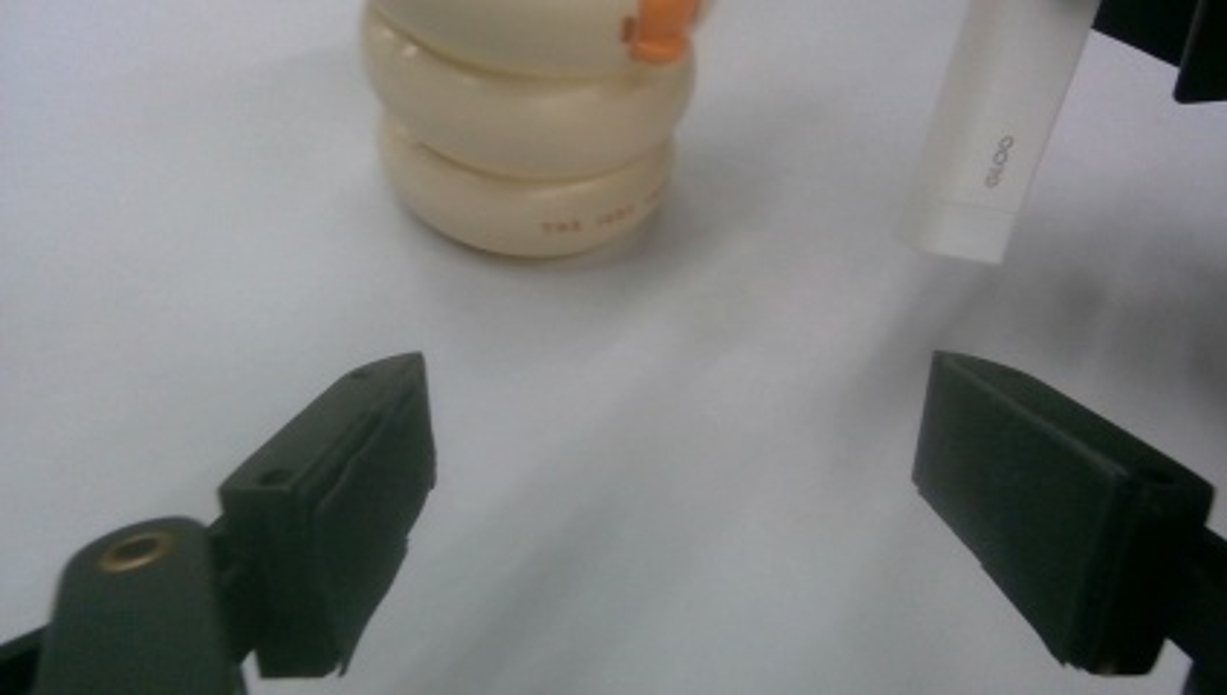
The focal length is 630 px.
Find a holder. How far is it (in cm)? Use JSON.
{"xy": [528, 131], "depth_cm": 16.7}
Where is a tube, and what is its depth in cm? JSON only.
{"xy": [999, 131], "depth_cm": 12.9}
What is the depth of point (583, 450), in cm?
17.3
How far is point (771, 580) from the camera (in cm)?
16.0
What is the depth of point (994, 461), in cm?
8.1
